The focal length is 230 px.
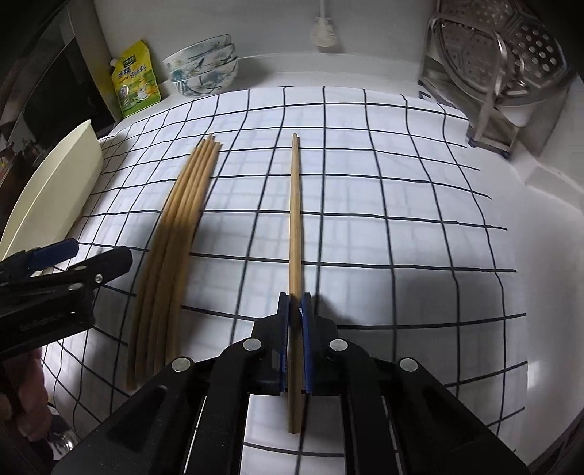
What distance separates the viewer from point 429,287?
124mm

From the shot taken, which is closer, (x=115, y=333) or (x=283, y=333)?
(x=283, y=333)

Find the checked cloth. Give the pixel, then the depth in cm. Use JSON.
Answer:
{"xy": [383, 182], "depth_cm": 16.7}

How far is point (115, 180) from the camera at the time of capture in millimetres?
219

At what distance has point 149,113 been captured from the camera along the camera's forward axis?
33.3cm

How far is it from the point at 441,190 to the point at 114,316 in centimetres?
29.2

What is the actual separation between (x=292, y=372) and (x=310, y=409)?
2.4 centimetres

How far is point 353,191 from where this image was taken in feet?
0.544

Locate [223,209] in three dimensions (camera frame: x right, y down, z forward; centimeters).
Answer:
(-5.5, -3.1, 16.9)

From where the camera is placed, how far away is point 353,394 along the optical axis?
0.174 ft

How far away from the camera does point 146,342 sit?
0.121m

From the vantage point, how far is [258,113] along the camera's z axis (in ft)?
0.765

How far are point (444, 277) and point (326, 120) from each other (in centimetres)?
19.6

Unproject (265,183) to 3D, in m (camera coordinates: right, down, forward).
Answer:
(-0.023, -0.054, 0.179)

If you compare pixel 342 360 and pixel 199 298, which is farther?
pixel 199 298

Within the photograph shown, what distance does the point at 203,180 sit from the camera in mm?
183

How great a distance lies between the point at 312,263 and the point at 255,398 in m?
0.089

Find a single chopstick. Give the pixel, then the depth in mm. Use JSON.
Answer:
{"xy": [295, 219], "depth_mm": 155}

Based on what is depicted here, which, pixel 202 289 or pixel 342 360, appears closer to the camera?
pixel 342 360
